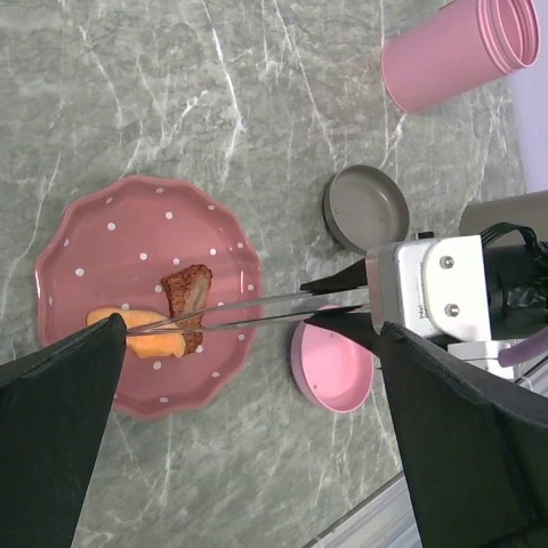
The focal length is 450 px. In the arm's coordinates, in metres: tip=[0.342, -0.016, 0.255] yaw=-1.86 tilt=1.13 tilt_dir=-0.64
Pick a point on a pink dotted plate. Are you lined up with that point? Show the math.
Pink dotted plate: pixel (142, 228)
Spot straight below the gripper: (77, 331)
Error right in the picture ≈ 0.043 m
Error up in the picture ≈ 0.086 m
Picture right, in the arm's axes = (cos(yaw), sin(yaw)) = (cos(-1.86), sin(-1.86)) = (-0.285, -0.958)
Picture up, in the arm's axes = (-sin(yaw), cos(yaw)) = (0.958, -0.285)
Move = error right × picture right + error up × picture up = 0.043 × (-0.285, -0.958) + 0.086 × (0.958, -0.285) = (0.070, -0.066) m
New position = tip + move = (0.342, -0.016) + (0.070, -0.066) = (0.412, -0.082) m
Distance to move = √(0.070² + (-0.066)²) = 0.096 m
Lined up (within 0.02 m)? 0.096 ≥ 0.02, so no
